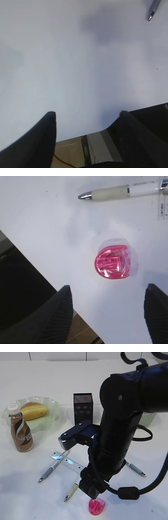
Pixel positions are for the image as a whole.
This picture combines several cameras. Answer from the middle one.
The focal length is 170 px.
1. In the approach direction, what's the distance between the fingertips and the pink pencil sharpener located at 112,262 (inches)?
about 2.7 inches
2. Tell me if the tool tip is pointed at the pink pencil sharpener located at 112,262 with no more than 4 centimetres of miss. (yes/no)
yes
